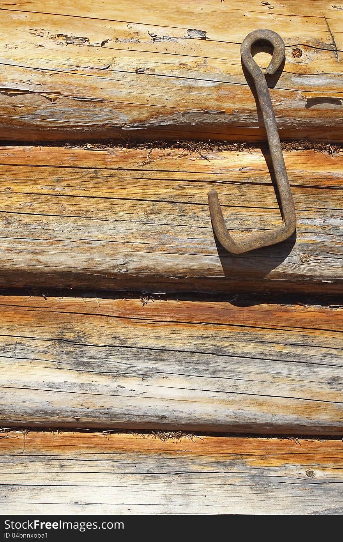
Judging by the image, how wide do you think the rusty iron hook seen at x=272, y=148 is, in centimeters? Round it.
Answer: 10cm
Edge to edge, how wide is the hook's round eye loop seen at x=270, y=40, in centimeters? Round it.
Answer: 5cm
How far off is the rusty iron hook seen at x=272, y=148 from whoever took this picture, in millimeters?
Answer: 519mm
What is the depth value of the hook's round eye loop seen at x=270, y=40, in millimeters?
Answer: 518mm
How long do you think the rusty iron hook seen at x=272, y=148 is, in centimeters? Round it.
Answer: 27cm
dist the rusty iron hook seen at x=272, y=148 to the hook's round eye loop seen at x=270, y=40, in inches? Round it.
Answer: 5in
